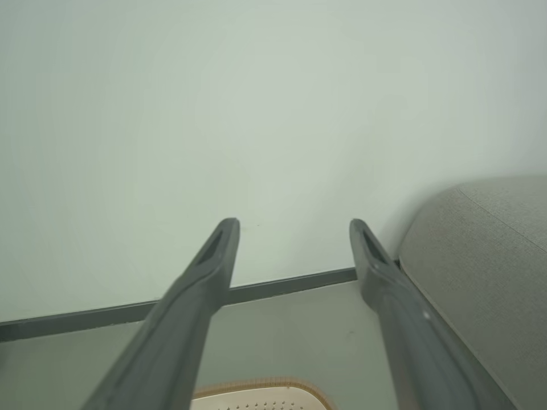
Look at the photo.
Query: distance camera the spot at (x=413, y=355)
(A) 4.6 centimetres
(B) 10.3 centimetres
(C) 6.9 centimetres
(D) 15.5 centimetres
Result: (C)
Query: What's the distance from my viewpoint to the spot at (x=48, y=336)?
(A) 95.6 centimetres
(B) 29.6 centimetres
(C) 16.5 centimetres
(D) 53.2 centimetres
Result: (D)
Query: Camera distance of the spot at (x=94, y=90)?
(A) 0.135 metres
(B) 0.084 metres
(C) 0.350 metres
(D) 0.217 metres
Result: (C)
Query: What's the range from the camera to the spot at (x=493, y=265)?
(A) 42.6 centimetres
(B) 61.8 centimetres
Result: (A)
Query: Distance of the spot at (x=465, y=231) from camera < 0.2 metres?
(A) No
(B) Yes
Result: (A)
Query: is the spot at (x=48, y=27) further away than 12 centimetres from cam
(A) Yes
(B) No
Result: (A)
